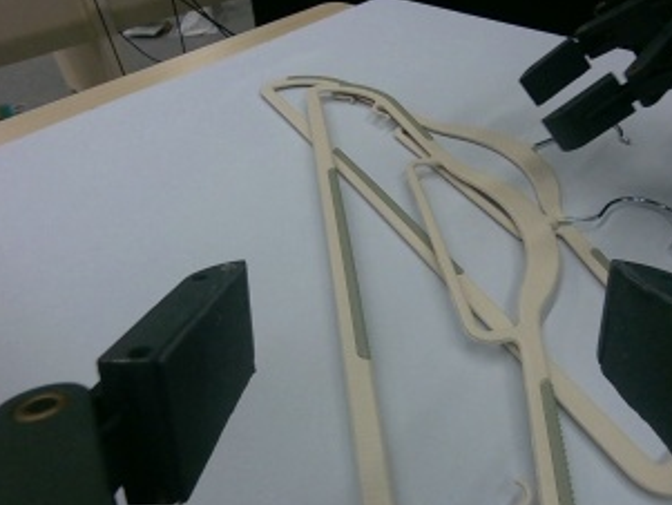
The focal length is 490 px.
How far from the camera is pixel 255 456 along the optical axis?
0.651 feet

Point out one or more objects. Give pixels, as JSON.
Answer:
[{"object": "hangers", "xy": [347, 242]}]

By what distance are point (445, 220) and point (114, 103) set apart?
0.315 meters

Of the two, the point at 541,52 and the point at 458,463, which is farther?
the point at 541,52

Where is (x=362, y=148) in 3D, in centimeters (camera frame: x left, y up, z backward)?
(-2.1, 7.8, -36.4)

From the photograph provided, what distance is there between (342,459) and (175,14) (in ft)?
5.692

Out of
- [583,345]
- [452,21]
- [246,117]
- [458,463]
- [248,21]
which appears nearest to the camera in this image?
[458,463]

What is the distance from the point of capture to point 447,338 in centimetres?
23.2

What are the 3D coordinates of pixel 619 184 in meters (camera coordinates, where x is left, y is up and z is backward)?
(-0.193, 0.047, -0.311)

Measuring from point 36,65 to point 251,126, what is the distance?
213.8 cm

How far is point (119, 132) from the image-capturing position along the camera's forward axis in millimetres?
404

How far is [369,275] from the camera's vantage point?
10.52 inches

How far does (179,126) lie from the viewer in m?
0.404

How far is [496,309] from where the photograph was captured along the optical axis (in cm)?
24.1

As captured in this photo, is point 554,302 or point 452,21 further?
point 452,21

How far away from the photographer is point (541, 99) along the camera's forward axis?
1.027ft

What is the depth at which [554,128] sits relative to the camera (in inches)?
9.55

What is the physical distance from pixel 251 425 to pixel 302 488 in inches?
1.41
